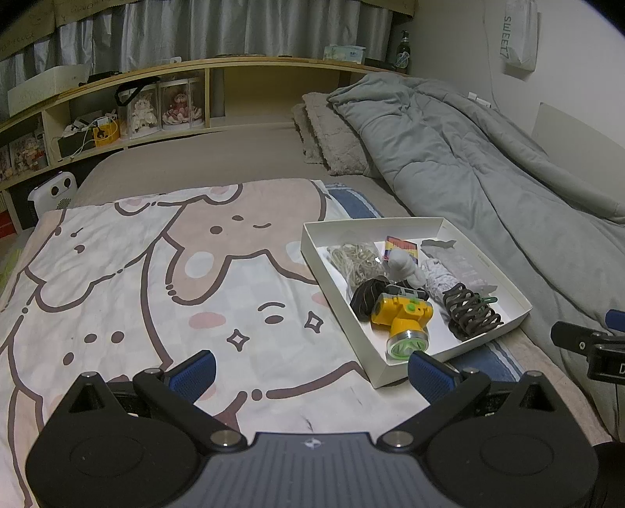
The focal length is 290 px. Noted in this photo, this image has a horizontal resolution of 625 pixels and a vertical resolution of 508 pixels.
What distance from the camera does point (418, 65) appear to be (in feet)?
3.616

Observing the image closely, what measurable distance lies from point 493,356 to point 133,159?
1.087 m

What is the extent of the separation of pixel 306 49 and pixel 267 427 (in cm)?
149.8

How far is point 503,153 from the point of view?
0.654m

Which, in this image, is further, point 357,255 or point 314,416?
point 357,255

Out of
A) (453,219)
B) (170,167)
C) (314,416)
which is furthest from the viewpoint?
(170,167)

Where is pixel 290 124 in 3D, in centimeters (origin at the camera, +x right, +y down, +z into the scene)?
(-8.7, -64.9, 105.0)

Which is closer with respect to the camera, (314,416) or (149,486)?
(149,486)

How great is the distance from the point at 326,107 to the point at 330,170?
25.4 centimetres

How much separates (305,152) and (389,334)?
0.755 m

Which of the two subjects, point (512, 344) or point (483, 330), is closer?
point (483, 330)

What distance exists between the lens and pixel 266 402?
0.287m

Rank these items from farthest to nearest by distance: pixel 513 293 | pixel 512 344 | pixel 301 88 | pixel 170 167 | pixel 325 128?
pixel 301 88 → pixel 325 128 → pixel 170 167 → pixel 513 293 → pixel 512 344

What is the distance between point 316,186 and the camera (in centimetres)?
64.4

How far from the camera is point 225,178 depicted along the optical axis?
0.704 m

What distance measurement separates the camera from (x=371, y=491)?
0.145ft

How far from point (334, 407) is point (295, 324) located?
0.124 meters

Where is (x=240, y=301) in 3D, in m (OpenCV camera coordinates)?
(-0.099, 0.022, 0.393)

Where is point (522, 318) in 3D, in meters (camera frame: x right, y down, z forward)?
(0.341, 0.054, 0.382)

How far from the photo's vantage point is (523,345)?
15.06 inches

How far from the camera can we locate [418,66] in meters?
1.109

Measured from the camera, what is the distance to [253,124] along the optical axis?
3.336ft

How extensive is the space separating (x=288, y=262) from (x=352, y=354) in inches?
7.54
